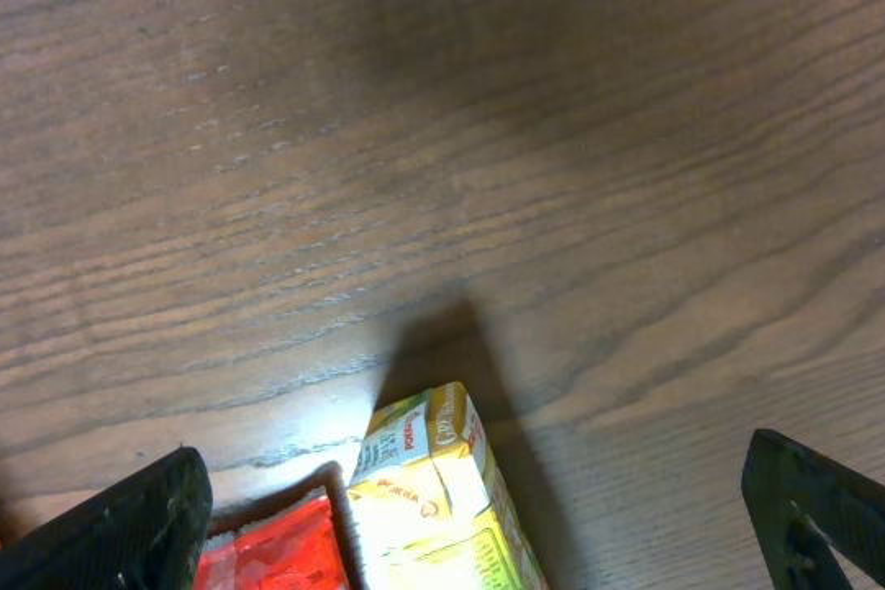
From the wrist camera view, is the small red sachet at column 281, row 554 on the gripper's left side? Write 1 for yes and 0 for no.
1

if the hand moves 3 centimetres straight ahead, does it still fall short of the small red sachet at column 281, row 554
Write 1 for yes and 0 for no.
1

How far vertically does the small red sachet at column 281, row 554 sit from the gripper's forward line, in the gripper's own frame, in centimetres? Use a full sentence.
Looking through the wrist camera, the vertical separation between the gripper's forward line and the small red sachet at column 281, row 554 is 9.3 centimetres down.

